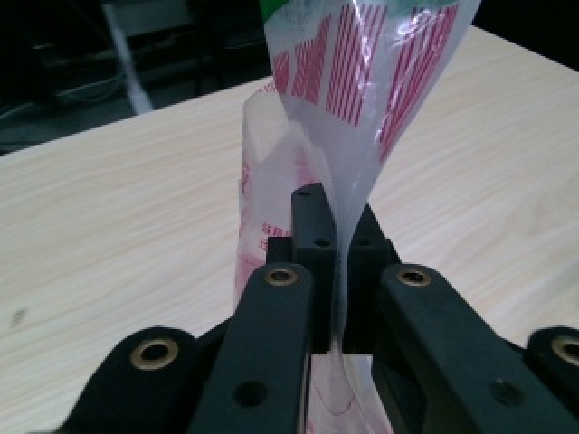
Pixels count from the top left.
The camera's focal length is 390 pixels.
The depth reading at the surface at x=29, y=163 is 40.4 cm.
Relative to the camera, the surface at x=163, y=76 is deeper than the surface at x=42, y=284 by 141.2 cm.
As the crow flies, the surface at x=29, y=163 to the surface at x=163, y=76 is 145.4 cm.
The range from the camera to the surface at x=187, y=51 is 180.6 cm.
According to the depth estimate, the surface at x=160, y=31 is 154.2 cm from the camera.
